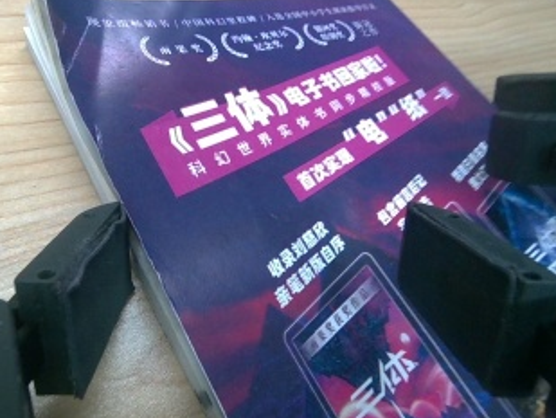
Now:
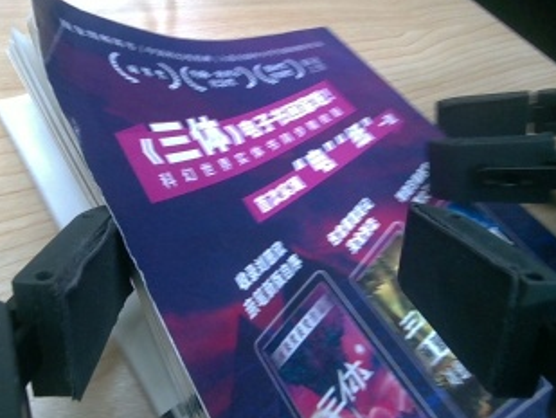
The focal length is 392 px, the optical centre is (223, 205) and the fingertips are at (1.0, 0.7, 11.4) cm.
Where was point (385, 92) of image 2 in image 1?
[441, 64]
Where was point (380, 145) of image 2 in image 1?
[435, 119]
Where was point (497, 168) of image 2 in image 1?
out of view
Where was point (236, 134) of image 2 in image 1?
[280, 103]
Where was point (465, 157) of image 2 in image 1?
[538, 134]
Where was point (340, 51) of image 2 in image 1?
[394, 15]
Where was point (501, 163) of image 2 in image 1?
out of view
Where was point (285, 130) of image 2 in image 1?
[334, 97]
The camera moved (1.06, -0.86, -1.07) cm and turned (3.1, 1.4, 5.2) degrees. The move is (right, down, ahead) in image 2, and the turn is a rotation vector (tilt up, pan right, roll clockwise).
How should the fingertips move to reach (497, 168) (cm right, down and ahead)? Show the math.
Match in image 1: out of view, so can't triangulate
Depth by eye ≈ 12.2 cm
Right of the camera = (x − centre x) × depth ÷ focal length = (497 − 223) × 12.2 ÷ 392 = 8.5 cm
Down from the camera = (y − centre y) × depth ÷ focal length = (168 − 205) × 12.2 ÷ 392 = -1.2 cm
Offset = (right, down, depth) − fingertips = (8.5, -1.2, 12.2) − (1.0, 0.7, 11.4) = (7.5, -1.9, 0.8) cm
Is that point where the fingertips would close? no
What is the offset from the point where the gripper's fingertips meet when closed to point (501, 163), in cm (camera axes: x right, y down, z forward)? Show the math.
Match in image 1: out of view, so can't triangulate
Depth by eye ≈ 12.1 cm
Right of the camera = (x − centre x) × depth ÷ focal length = (501 − 223) × 12.1 ÷ 392 = 8.6 cm
Down from the camera = (y − centre y) × depth ÷ focal length = (163 − 205) × 12.1 ÷ 392 = -1.3 cm
Offset = (right, down, depth) − fingertips = (8.6, -1.3, 12.1) − (1.0, 0.7, 11.4) = (7.6, -2.0, 0.7) cm
Is that point where the fingertips would close? no
